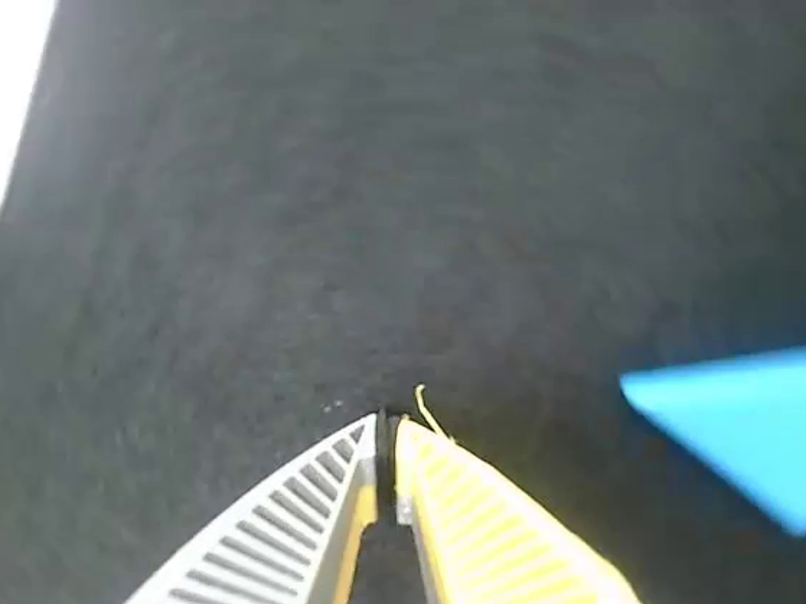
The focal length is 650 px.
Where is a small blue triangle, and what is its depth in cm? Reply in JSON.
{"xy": [796, 424], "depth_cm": 10.7}
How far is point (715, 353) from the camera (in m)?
0.112
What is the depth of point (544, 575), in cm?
8.6
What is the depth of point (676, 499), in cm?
11.9
